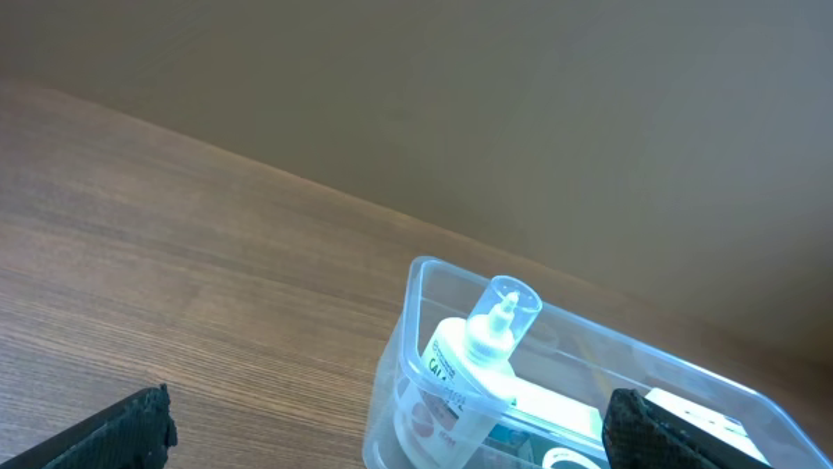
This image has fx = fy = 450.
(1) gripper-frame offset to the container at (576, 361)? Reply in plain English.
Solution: Move 0.150 metres to the right, 0.167 metres down and 0.217 metres forward.
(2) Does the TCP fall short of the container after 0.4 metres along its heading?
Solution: no
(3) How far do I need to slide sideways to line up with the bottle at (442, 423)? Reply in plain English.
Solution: Roughly 0.028 metres to the right for the bottle.
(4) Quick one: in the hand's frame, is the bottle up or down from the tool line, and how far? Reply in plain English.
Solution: Offset is 0.112 metres down.
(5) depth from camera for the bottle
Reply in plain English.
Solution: It's about 0.235 metres away.
